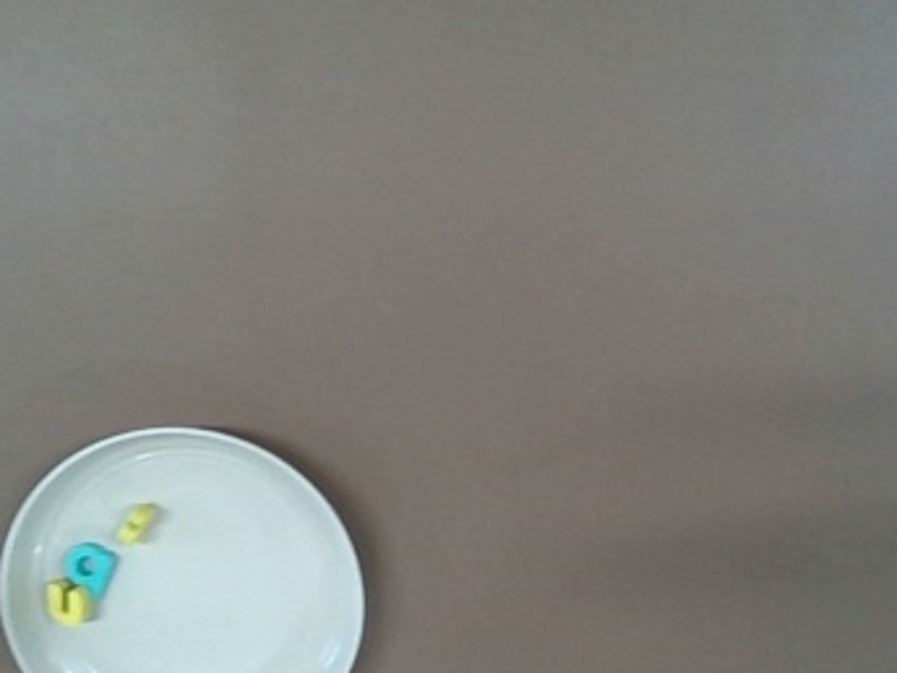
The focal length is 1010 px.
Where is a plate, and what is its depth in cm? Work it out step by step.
Location: (220, 640)
Endpoints: (1, 597), (363, 597)
Size in the image = 363 - 1 = 362 px
True size ~ 19.9 cm
Depth = focal length * true size / size in the image = 1010 * 19.9 / 362 = 55.5 cm
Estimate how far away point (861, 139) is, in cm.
52.9
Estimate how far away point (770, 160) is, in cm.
53.0
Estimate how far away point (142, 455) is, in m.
0.551
